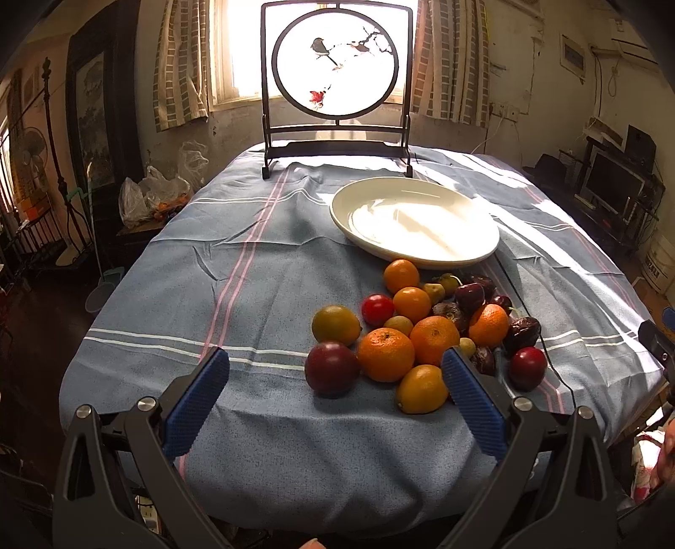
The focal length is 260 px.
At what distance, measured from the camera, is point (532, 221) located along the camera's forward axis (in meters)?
0.433

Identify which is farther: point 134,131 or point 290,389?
point 134,131

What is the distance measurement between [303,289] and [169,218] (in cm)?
106.5

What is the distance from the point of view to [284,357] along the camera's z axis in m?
0.217

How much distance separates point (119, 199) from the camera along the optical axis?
869 mm

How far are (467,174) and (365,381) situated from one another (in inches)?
26.06

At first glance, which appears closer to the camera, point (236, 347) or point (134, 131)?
point (236, 347)

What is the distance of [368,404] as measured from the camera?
181 mm

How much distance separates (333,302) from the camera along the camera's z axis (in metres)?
0.267

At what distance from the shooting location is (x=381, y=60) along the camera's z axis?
45.4 cm

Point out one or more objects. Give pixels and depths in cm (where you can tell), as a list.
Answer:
- dark red plum (332, 368): 17.6 cm
- blue striped cloth (236, 296): 27.0 cm
- yellow-green lemon (336, 324): 21.0 cm
- small red tomato (378, 309): 23.4 cm
- white plate (363, 228)
- dark-framed round screen (336, 68): 45.7 cm

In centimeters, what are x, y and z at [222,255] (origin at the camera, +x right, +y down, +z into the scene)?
(-15.1, -3.0, 32.7)

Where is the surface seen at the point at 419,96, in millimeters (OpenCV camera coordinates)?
(395, -838, 941)

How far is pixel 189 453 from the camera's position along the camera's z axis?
0.133m

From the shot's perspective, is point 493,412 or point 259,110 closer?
point 493,412

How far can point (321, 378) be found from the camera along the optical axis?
0.176 m

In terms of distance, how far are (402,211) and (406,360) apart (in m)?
0.285

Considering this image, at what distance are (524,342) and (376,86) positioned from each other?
613 mm
